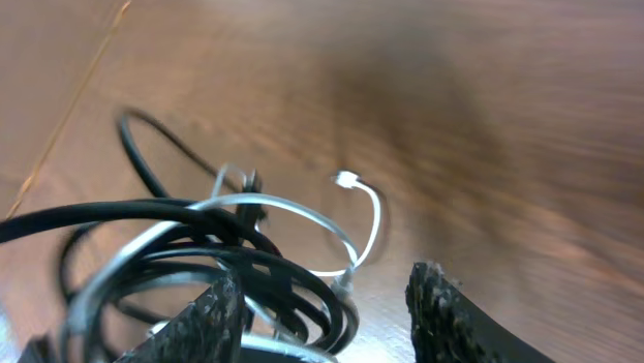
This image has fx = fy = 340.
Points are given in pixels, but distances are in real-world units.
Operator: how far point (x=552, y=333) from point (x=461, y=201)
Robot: approx. 10.3 cm
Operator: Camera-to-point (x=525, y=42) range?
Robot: approx. 27.9 cm
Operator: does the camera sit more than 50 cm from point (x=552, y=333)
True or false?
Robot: false
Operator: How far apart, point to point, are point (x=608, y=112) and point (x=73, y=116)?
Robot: approx. 88.6 cm
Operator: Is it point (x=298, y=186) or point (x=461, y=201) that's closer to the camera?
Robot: point (x=461, y=201)
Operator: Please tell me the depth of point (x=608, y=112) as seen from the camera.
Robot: approx. 23.6 cm
